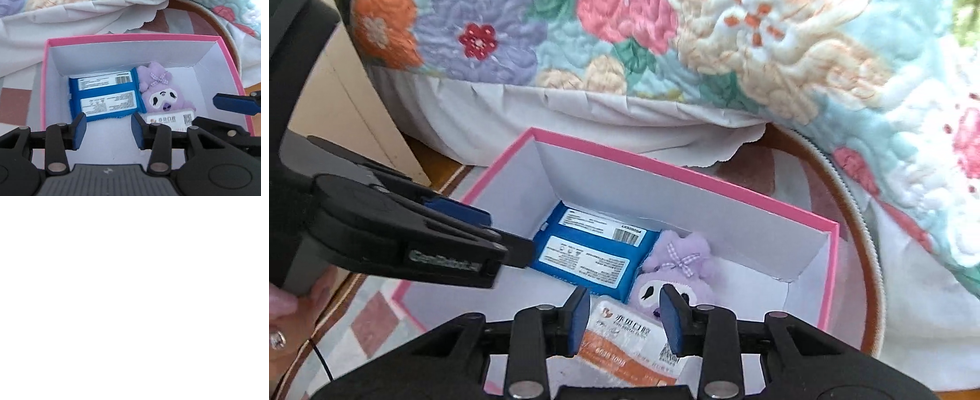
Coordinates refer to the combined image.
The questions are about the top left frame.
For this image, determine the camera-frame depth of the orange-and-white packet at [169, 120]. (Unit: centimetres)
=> 23.6 centimetres
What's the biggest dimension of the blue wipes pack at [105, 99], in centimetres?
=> 11.5 centimetres
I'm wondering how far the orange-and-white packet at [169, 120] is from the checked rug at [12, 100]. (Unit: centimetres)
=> 27.1 centimetres
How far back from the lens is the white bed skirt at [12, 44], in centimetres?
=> 25.6 centimetres
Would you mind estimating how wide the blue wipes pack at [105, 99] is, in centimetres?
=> 7.1 centimetres
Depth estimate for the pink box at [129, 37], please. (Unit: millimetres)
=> 236 millimetres
